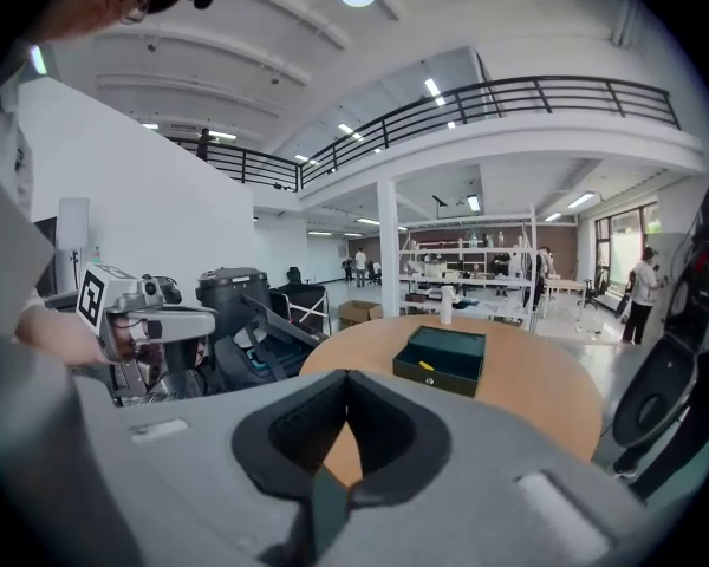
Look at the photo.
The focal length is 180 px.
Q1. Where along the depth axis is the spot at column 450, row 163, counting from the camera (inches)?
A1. 77.2 in

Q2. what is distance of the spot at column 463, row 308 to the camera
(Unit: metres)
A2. 2.281 m

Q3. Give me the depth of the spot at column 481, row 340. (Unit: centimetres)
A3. 50.3 cm

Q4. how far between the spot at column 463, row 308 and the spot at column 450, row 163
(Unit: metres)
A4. 1.994 m

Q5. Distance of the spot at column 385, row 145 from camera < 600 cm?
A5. yes

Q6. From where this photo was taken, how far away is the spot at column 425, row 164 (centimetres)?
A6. 212.7 cm

